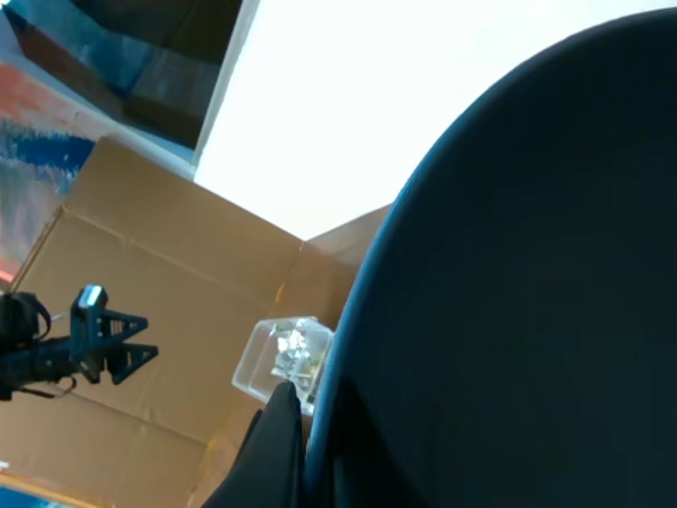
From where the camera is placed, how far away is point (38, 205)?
3.510ft

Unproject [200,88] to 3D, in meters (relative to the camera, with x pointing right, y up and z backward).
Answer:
(-0.252, 0.303, -0.817)

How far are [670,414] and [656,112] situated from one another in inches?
3.70

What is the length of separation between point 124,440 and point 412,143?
966 millimetres

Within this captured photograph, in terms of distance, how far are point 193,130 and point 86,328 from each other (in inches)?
22.10

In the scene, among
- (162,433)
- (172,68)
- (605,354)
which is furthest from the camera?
(162,433)

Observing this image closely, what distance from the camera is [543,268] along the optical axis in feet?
0.453

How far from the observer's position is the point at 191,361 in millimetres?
1163

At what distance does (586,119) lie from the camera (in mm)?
127

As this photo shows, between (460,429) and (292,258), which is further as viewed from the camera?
(292,258)

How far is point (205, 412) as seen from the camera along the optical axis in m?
1.160

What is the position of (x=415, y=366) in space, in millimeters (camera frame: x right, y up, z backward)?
(19, -29, -118)

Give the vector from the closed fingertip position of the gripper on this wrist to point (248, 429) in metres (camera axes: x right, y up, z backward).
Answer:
(-0.184, -0.339, -0.866)

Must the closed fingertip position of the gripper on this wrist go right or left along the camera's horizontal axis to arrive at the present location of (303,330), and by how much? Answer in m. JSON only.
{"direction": "left", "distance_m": 0.053}

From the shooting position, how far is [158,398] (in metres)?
1.119

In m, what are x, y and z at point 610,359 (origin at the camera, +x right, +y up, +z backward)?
(0.084, -0.032, -0.147)

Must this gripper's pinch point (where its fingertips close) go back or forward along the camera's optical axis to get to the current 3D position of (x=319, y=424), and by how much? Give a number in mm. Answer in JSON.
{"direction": "back", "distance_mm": 19}

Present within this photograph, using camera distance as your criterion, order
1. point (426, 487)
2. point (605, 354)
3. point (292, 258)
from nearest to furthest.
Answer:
1. point (426, 487)
2. point (605, 354)
3. point (292, 258)

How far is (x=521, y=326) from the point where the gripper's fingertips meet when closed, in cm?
7.4

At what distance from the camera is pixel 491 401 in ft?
0.432

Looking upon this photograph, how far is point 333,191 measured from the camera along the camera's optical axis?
3.065 ft

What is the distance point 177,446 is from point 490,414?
3.847ft

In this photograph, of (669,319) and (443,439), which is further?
(669,319)

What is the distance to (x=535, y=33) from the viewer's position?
1.413 feet

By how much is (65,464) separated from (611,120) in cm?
124.9

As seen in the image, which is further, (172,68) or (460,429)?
(172,68)

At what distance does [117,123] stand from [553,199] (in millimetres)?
1243
